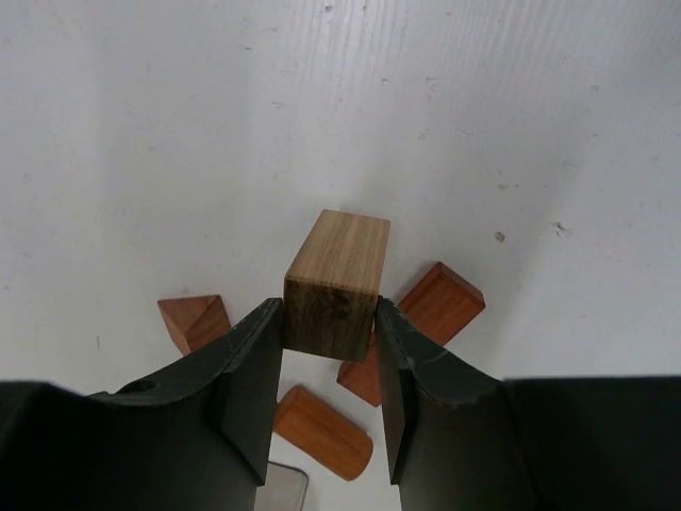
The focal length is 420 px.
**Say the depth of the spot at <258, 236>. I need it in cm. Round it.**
The camera is 22 centimetres from the spot at <258, 236>.

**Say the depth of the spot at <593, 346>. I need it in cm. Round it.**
The camera is 22 centimetres from the spot at <593, 346>.

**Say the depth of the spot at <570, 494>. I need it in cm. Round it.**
The camera is 3 centimetres from the spot at <570, 494>.

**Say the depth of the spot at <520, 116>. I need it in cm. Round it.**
The camera is 18 centimetres from the spot at <520, 116>.

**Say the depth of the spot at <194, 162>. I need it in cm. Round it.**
The camera is 21 centimetres from the spot at <194, 162>.

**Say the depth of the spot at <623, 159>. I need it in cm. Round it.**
The camera is 18 centimetres from the spot at <623, 159>.

